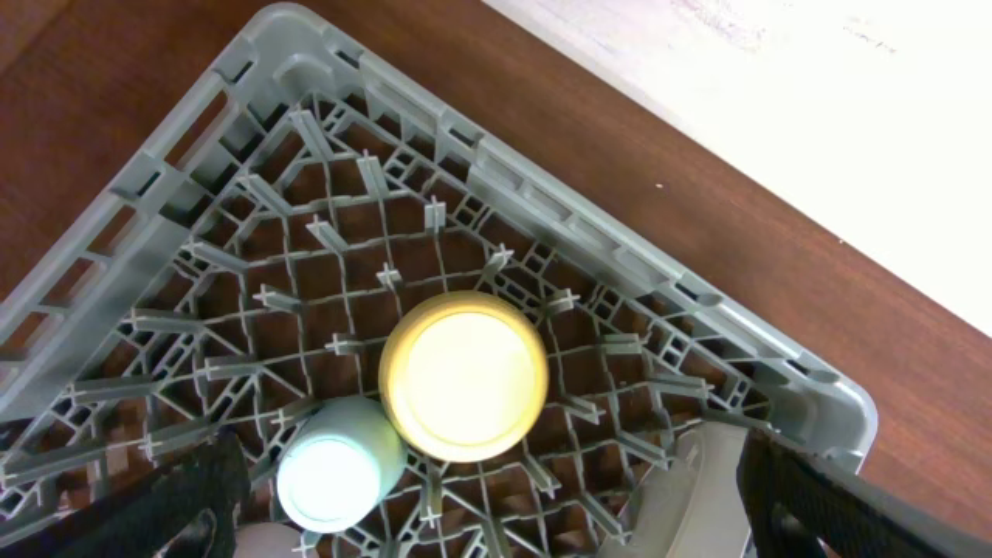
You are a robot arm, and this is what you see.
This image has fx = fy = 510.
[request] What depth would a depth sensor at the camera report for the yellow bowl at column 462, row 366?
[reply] 12.3 inches.
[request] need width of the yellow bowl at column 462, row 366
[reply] 4.1 inches.
